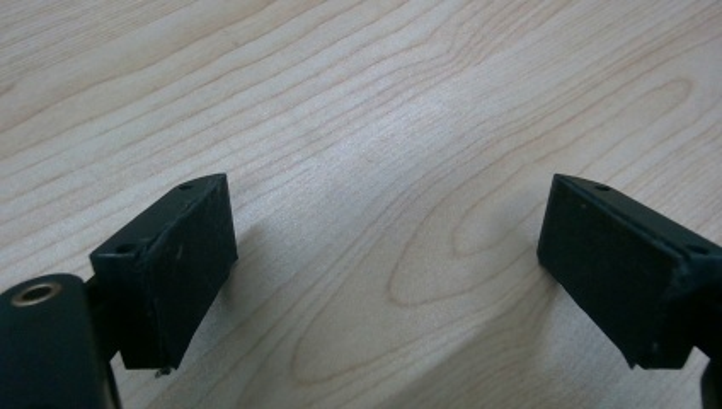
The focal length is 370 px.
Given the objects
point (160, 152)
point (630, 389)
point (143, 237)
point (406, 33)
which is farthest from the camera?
point (406, 33)

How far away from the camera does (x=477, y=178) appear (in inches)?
4.36

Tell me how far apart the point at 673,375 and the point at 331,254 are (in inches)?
3.52

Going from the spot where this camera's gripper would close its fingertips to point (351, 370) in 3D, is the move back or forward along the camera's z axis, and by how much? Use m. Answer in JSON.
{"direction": "back", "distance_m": 0.023}

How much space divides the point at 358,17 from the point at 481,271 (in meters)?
0.100

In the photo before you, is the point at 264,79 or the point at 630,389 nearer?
the point at 630,389

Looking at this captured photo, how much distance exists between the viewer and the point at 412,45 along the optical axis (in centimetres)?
13.1

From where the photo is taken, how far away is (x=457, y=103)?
0.398ft

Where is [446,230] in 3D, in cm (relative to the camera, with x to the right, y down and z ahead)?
(2.4, 0.7, 10.4)

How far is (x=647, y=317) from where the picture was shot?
64 mm

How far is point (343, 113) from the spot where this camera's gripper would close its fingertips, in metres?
0.040

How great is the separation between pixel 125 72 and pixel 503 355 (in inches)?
5.79

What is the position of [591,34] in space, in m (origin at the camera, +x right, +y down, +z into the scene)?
(0.084, -0.062, 0.134)

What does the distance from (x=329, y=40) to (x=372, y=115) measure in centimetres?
3.6

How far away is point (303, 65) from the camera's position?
12.7 cm

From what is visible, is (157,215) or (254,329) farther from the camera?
(254,329)

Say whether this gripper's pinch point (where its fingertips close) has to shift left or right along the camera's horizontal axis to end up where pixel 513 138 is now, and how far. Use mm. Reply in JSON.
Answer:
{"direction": "right", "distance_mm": 38}

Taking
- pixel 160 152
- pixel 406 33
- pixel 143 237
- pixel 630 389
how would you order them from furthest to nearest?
pixel 406 33
pixel 160 152
pixel 630 389
pixel 143 237

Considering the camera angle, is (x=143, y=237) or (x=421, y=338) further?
(x=421, y=338)

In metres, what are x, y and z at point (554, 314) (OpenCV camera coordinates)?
(0.050, 0.028, 0.096)

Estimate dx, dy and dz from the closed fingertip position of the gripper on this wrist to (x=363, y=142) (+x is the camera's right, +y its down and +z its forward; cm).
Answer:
(-0.9, -2.7, 0.2)

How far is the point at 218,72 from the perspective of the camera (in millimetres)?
126

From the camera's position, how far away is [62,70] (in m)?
0.126

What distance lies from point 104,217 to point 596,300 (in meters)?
0.127

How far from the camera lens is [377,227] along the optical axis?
0.343 ft

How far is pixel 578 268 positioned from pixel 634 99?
0.253 ft

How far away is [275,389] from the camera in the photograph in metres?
0.088
